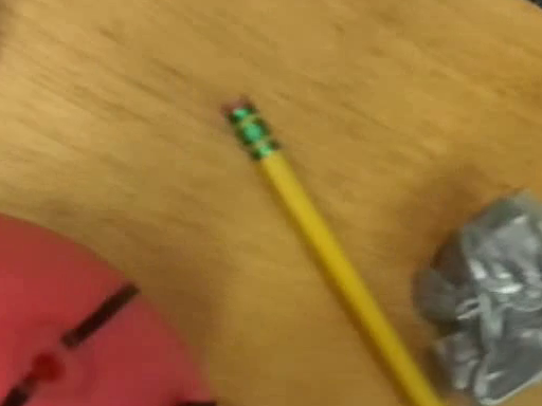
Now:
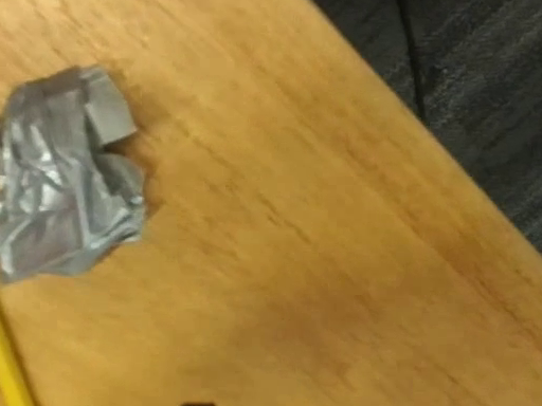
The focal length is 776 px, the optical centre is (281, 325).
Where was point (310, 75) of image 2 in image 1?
out of view
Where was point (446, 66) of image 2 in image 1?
hidden
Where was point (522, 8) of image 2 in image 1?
hidden
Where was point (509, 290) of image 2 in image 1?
out of view
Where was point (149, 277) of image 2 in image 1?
out of view
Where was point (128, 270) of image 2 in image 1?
out of view
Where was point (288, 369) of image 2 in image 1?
out of view
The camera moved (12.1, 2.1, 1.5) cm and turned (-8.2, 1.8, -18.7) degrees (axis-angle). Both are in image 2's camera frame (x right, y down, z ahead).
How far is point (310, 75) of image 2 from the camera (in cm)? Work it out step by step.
Same point in image 1: out of view, so can't triangulate
Depth ≈ 21.8 cm
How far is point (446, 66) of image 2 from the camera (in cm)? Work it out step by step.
Same point in image 1: hidden, so can't triangulate
Depth ≈ 111.0 cm
